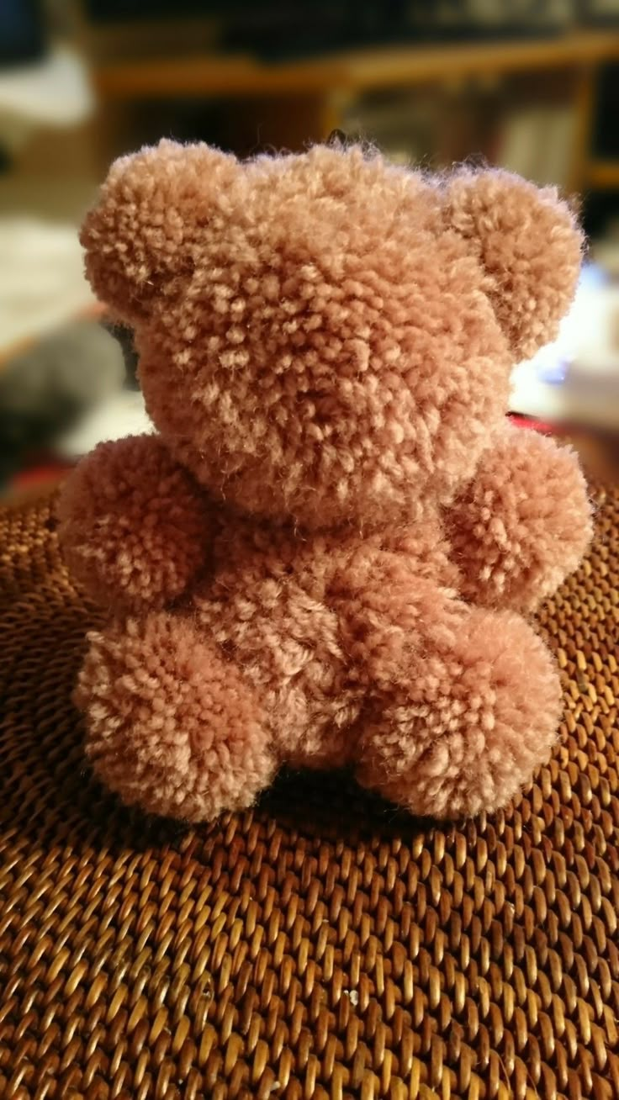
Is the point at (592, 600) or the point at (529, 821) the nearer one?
the point at (529, 821)

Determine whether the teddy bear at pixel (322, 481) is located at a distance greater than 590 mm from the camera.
no

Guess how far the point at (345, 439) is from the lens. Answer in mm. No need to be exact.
about 272 mm

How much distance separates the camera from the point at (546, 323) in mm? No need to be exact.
about 290 mm

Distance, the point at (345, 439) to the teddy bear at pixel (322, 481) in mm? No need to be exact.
about 10 mm

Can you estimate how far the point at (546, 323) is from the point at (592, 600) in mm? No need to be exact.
about 118 mm

